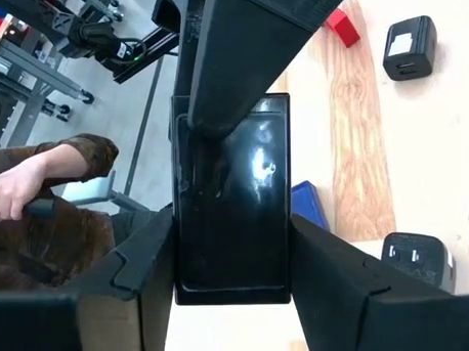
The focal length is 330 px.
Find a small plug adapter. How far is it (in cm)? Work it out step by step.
Location: (409, 57)
Edges: (406, 79), (413, 17)
Size in pixels = √((413 - 406)² + (79 - 17)²) = 62 px
Actual size ≈ 4.9 cm
Depth = focal length · actual size / size in pixels = 330 · 4.9 / 62 = 26.1 cm
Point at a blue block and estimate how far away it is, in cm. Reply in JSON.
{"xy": [306, 206], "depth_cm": 28.4}
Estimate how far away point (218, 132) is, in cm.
9.0
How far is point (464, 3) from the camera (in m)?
0.281
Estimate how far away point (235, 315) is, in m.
0.305
